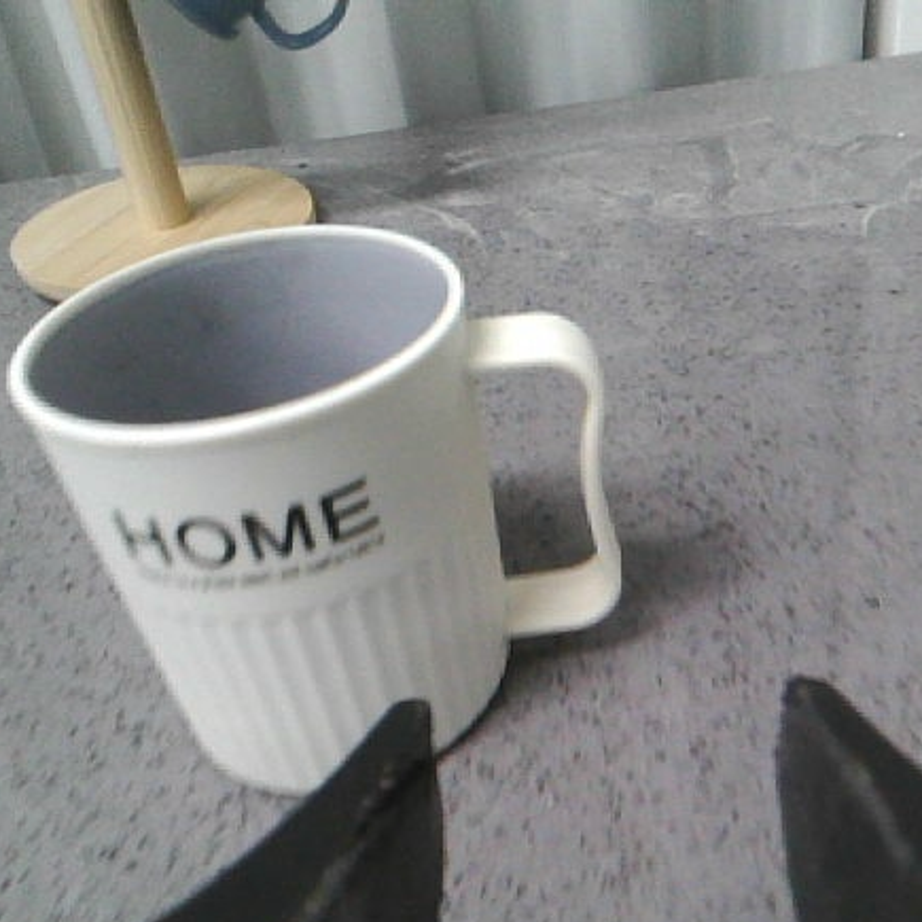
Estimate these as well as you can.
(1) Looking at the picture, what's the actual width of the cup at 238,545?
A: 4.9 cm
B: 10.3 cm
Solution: B: 10.3 cm
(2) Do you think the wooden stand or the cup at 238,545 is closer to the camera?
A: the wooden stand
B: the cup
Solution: B: the cup
